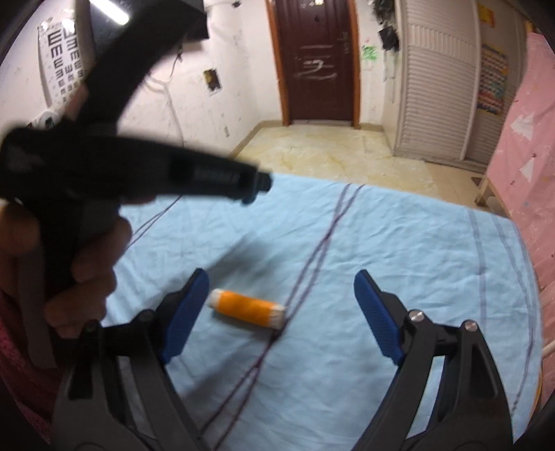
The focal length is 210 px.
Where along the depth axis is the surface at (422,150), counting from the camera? Maybe 1562 millimeters.
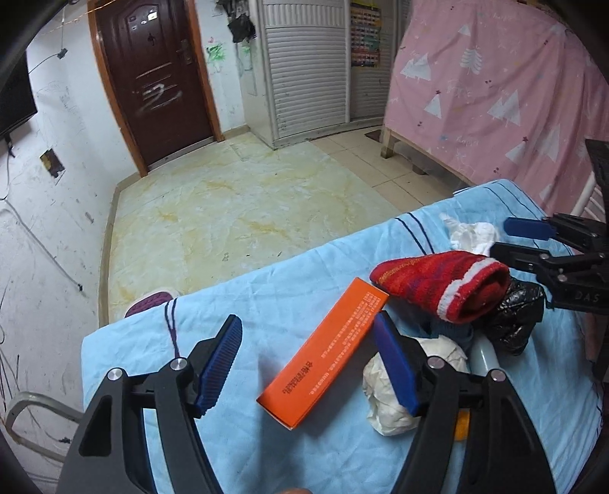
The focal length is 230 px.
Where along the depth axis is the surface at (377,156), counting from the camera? Maybe 1645 millimeters.
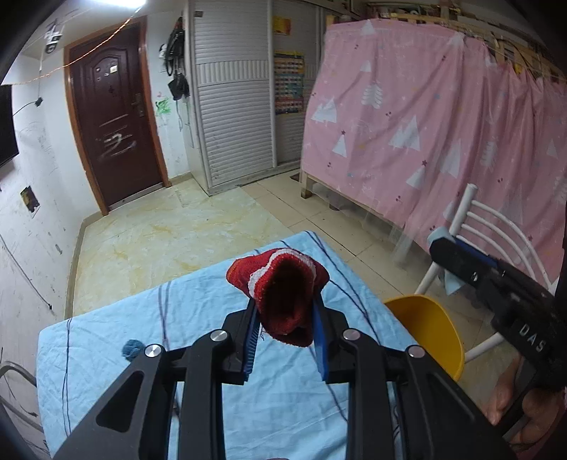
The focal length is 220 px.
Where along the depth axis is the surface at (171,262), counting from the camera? Maybe 1343 millimeters.
